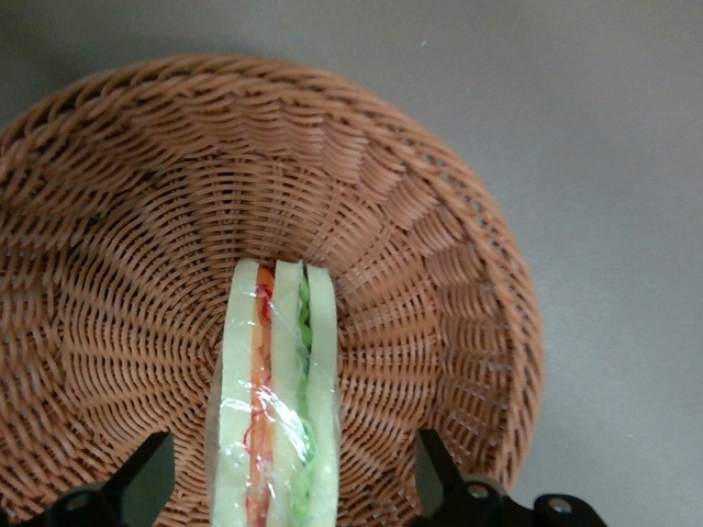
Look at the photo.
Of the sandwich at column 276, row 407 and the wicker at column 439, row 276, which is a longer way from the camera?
The wicker
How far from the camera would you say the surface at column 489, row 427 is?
8.6 inches
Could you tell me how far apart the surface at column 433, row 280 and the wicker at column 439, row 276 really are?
0.3 inches
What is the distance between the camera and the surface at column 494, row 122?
9.1 inches
